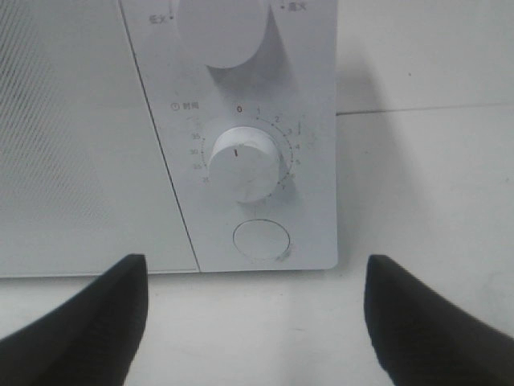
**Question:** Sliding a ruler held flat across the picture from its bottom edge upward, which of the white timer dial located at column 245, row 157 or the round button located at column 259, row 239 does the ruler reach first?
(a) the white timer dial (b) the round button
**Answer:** (b)

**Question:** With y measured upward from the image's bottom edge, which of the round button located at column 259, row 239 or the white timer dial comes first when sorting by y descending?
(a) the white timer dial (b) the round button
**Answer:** (a)

